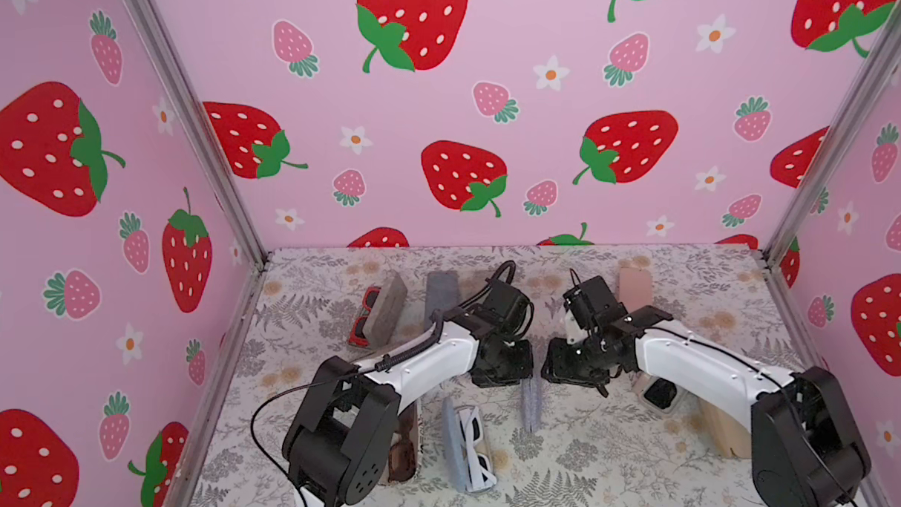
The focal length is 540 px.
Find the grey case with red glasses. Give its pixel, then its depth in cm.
(382, 310), 104.4 cm
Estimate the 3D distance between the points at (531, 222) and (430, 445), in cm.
54.3
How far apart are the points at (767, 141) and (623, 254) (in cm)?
36.5
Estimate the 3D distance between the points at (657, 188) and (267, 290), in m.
0.87
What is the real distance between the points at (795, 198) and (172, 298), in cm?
124.2
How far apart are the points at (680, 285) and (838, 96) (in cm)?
44.6
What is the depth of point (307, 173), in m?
1.11
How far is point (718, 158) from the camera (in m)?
1.09
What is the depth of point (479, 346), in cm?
70.6
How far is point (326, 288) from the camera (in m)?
1.18
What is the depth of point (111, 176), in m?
0.79
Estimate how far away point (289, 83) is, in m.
0.95
